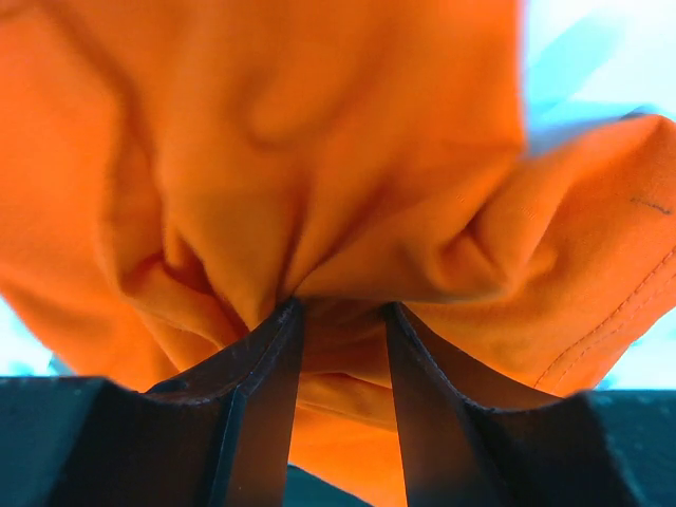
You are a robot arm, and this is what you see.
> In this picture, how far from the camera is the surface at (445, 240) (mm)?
The surface at (445, 240) sits about 122 millimeters away.
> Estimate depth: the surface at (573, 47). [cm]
10.2 centimeters, roughly.
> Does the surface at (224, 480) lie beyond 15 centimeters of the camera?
No.
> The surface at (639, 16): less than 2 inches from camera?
No.
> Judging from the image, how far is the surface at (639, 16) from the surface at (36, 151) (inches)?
Close to 6.5 inches.
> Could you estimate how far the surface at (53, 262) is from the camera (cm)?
13.8 centimeters.
